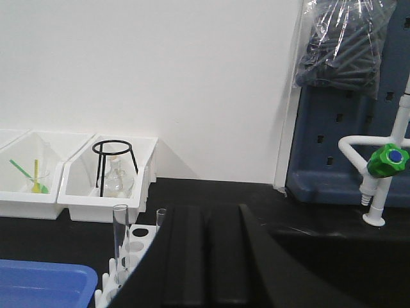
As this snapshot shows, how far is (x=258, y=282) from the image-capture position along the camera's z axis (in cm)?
7.3

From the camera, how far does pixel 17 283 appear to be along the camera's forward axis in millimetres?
477

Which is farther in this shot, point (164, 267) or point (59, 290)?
point (59, 290)

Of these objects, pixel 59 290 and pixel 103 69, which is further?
pixel 103 69

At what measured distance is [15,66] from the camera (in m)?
0.748

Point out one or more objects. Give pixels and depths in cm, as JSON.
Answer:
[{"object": "rack", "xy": [134, 246], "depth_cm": 43.9}, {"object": "sink tap", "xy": [384, 163], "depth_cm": 44.3}, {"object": "taller tube", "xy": [119, 232], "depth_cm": 37.2}]

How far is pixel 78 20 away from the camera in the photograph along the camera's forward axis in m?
0.712

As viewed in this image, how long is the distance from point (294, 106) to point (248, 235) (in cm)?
71.3

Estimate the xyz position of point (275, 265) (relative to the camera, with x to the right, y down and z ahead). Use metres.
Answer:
(0.017, 0.029, 0.077)

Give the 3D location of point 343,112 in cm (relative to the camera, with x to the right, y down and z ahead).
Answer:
(32.8, -7.7, 75.2)

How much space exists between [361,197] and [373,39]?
0.346 meters

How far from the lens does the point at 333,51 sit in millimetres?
647

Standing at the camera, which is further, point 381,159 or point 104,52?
point 104,52

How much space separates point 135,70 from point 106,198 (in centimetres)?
31.4

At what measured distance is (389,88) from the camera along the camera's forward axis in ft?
2.397

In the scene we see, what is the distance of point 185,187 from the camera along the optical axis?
80.2 centimetres

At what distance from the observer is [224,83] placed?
2.498 feet

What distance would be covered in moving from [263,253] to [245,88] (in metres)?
0.707
